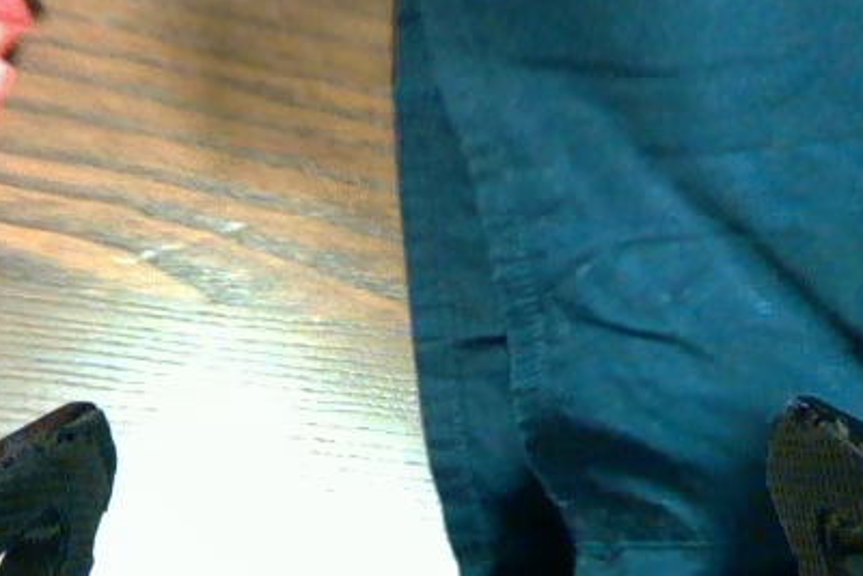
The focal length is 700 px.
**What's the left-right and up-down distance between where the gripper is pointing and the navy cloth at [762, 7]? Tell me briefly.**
Just 11.2 cm to the right and 2.3 cm up.

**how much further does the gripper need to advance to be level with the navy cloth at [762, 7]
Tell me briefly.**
Roughly 17.6 cm.

